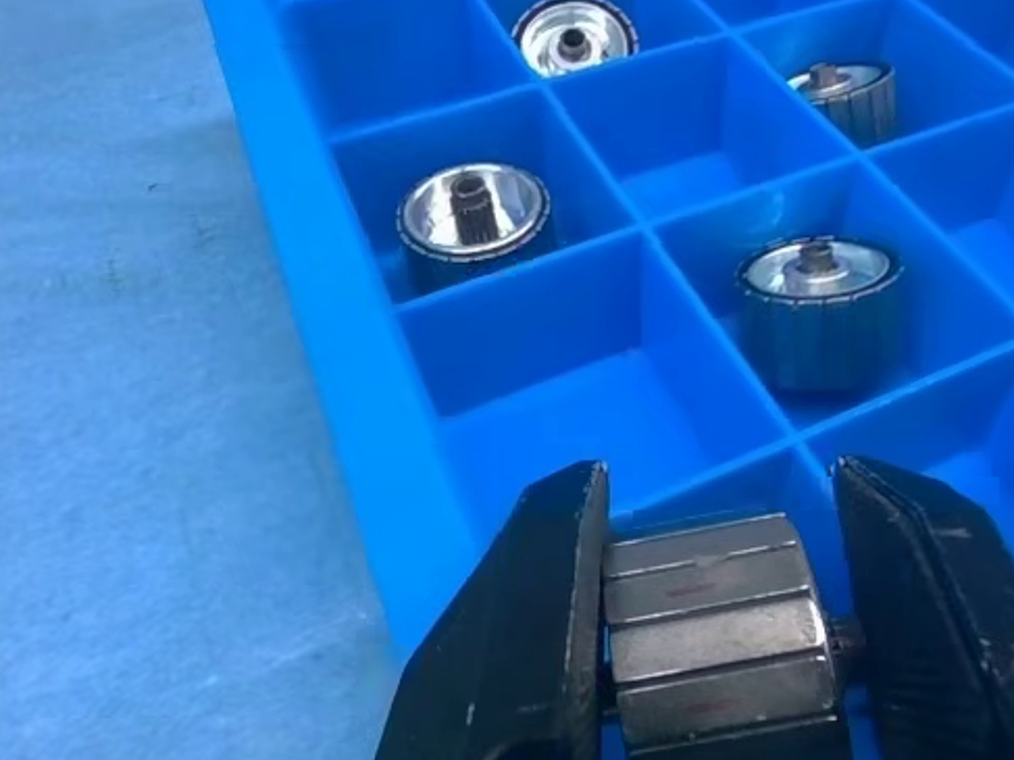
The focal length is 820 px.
[INFO] the small ridged silvery metal roller at pixel [821, 327]_width: 3.1 centimetres
